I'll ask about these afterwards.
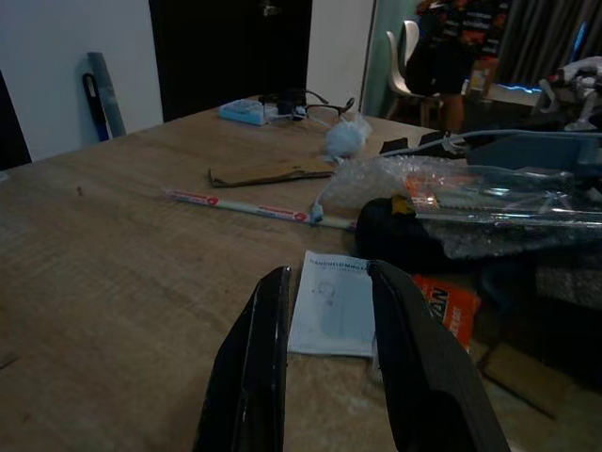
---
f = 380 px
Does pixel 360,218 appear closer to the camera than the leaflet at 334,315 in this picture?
No.
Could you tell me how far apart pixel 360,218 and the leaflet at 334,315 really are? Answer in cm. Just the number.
9.3
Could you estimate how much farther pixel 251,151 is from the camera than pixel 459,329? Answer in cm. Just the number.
27.9
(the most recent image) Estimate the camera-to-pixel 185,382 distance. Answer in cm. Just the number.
19.2
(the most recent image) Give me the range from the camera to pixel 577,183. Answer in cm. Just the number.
26.1
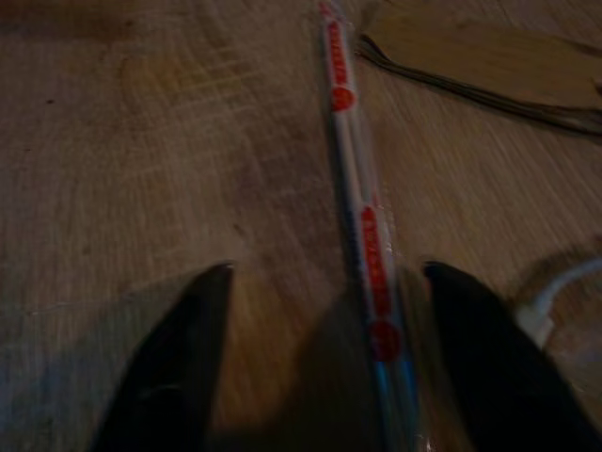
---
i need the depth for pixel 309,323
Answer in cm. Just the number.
11.0
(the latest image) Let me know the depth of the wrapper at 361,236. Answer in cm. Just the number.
12.4
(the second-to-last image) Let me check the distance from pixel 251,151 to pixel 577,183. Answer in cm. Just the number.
36.0
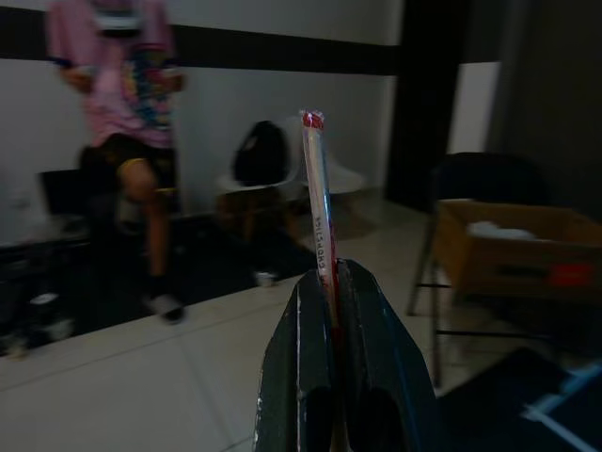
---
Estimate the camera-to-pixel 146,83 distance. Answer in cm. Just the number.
147.0
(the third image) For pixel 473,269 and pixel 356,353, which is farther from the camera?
pixel 473,269
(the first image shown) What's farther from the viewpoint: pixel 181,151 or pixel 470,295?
pixel 181,151
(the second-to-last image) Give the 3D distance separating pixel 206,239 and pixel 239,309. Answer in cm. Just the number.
2.6
